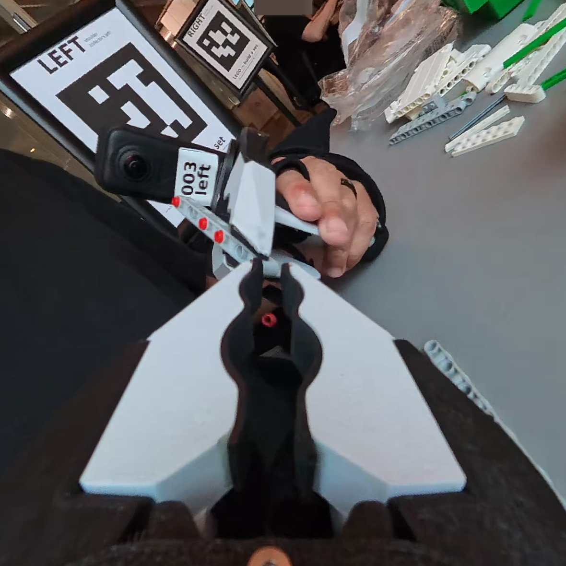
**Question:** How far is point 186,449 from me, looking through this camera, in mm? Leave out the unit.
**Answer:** 67

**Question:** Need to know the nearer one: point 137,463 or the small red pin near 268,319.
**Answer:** point 137,463

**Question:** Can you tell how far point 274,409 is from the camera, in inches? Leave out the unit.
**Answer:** 12.5

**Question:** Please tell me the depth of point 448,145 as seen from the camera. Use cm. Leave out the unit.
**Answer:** 31.9

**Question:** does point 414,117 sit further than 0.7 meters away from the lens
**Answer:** no

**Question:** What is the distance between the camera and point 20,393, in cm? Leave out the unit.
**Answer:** 24.3

